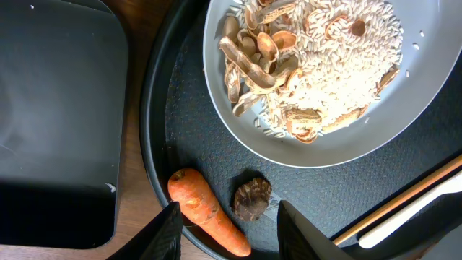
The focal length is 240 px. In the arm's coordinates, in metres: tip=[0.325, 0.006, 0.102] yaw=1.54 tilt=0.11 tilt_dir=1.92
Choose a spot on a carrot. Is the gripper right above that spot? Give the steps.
Carrot: pixel (190, 191)
Spot straight below the gripper: (217, 118)
Error right in the picture ≈ -0.024 m
Error up in the picture ≈ -0.055 m
Picture right, in the arm's axes = (cos(yaw), sin(yaw)) = (cos(1.54), sin(1.54)) = (0.031, 1.000)
Picture up, in the arm's axes = (-sin(yaw), cos(yaw)) = (-1.000, 0.031)
Move = error right · picture right + error up · picture up = -0.024 · (0.031, 1.000) + (-0.055) · (-1.000, 0.031) = (0.054, -0.026) m
Target = tip + move = (0.325, 0.006) + (0.054, -0.026) = (0.379, -0.020) m
Length of the move = √(0.054² + (-0.026)²) = 0.060 m
Lined up (within 0.02 m)? 0.060 ≥ 0.02, so no
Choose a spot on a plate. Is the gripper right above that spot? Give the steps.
Plate: pixel (429, 16)
Spot straight below the gripper: (217, 118)
Error right in the picture ≈ 0.155 m
Error up in the picture ≈ 0.077 m
Picture right, in the arm's axes = (cos(yaw), sin(yaw)) = (cos(1.54), sin(1.54)) = (0.031, 1.000)
Picture up, in the arm's axes = (-sin(yaw), cos(yaw)) = (-1.000, 0.031)
Move = error right · picture right + error up · picture up = 0.155 · (0.031, 1.000) + 0.077 · (-1.000, 0.031) = (-0.072, 0.157) m
Target = tip + move = (0.325, 0.006) + (-0.072, 0.157) = (0.253, 0.163) m
Length of the move = √((-0.072)² + 0.157²) = 0.173 m
Lined up (within 0.02 m)? 0.173 ≥ 0.02, so no
